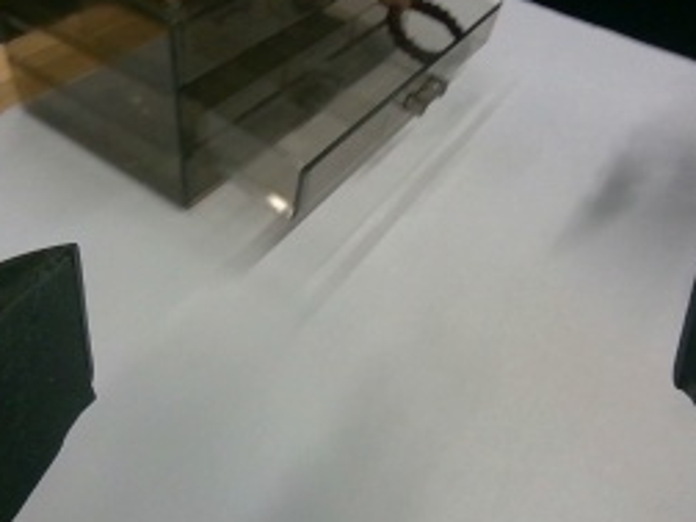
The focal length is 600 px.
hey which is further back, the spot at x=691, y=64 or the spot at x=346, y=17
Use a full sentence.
Between the spot at x=691, y=64 and the spot at x=346, y=17, the greater distance from the camera belongs to the spot at x=691, y=64.
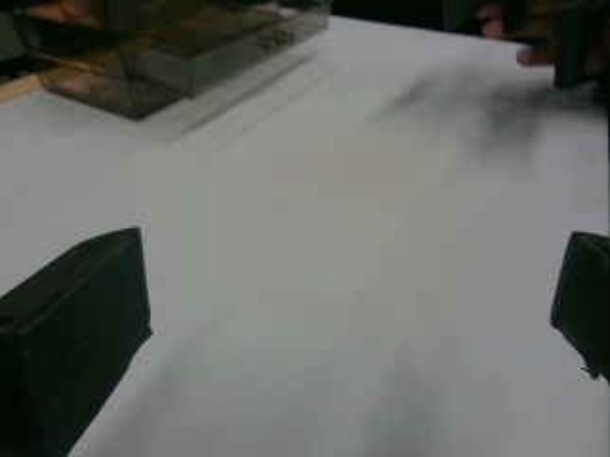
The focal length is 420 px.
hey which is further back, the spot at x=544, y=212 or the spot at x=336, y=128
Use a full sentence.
Between the spot at x=544, y=212 and the spot at x=336, y=128, the greater distance from the camera belongs to the spot at x=336, y=128.
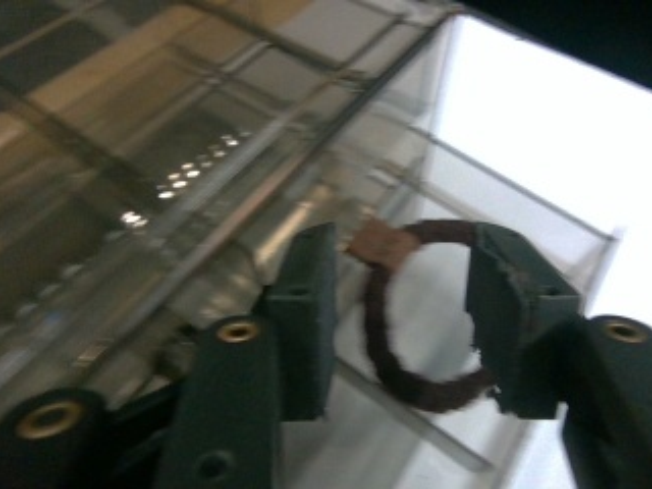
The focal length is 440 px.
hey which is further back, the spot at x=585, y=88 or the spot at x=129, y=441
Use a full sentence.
Between the spot at x=585, y=88 and the spot at x=129, y=441, the greater distance from the camera belongs to the spot at x=585, y=88.
